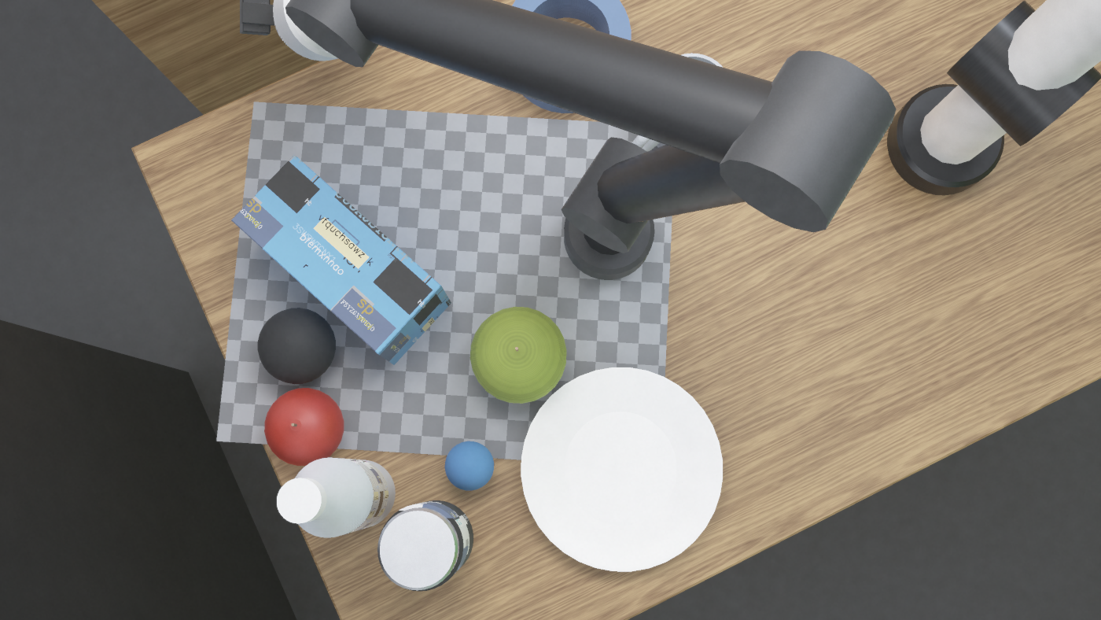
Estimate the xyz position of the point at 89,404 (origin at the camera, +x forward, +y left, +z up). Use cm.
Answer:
(138.2, 61.6, -12.7)

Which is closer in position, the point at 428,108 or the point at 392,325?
the point at 392,325

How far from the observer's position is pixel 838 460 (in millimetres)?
925

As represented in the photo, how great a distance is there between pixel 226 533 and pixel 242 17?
3.495 ft

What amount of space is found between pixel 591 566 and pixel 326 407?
0.264 m

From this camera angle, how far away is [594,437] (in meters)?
0.922

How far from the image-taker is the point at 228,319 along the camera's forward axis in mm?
946

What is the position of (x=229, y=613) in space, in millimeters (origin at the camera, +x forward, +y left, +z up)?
(1519, 472, -445)

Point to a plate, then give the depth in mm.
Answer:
[621,469], 918 mm

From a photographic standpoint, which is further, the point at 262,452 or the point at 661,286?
the point at 262,452

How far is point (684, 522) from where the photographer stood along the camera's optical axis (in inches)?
35.46

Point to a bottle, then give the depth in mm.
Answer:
[337, 496], 743 mm

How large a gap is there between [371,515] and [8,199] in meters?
1.464

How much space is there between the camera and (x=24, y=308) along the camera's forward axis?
190.5 centimetres

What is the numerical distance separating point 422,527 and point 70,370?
0.802 m

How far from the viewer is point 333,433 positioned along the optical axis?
88.0cm

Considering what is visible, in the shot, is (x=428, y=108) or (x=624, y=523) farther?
(x=428, y=108)

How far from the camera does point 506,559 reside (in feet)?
2.993

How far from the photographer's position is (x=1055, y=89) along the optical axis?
757 millimetres
